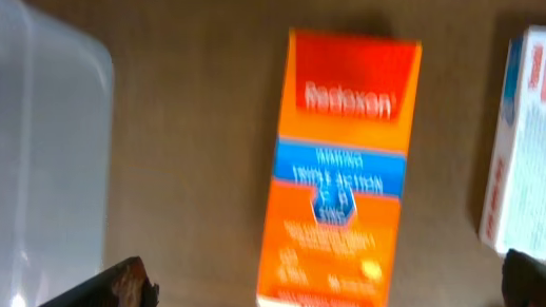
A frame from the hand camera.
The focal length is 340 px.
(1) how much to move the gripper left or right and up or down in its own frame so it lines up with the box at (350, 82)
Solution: Right by 0.020m, up by 0.030m.
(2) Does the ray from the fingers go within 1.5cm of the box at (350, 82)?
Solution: Nope.
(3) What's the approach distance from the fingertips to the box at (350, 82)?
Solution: ~0.103m.
